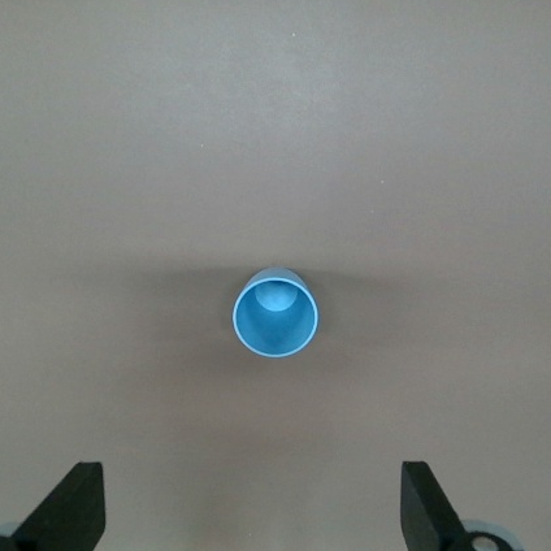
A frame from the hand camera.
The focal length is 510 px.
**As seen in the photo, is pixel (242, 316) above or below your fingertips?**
Above

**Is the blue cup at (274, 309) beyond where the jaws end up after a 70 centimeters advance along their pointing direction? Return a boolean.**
False

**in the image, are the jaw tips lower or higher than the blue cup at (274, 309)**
Lower

